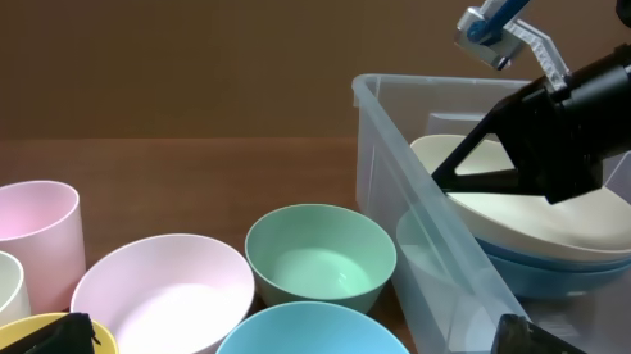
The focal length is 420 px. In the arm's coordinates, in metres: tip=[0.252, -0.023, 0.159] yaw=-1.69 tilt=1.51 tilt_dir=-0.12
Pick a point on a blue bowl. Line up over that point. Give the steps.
Blue bowl: pixel (603, 267)
Going straight down, the gripper lands: below the image
Offset right in the image ≈ 0.223 m
Offset up in the image ≈ 0.159 m
Image right, in the arm's axes = (cos(yaw), sin(yaw)) = (cos(-1.69), sin(-1.69)) = (-0.119, -0.993)
Image up, in the arm's axes = (-sin(yaw), cos(yaw)) = (0.993, -0.119)
Move = offset right × image right + offset up × image up = 0.223 × (-0.119, -0.993) + 0.159 × (0.993, -0.119) = (0.131, -0.240) m
New position = tip + move = (0.252, -0.023) + (0.131, -0.240) = (0.383, -0.263) m
Length of the move = √(0.131² + (-0.240)²) = 0.273 m
Lined up before moving (within 0.02 m)? 0.273 ≥ 0.02, so no
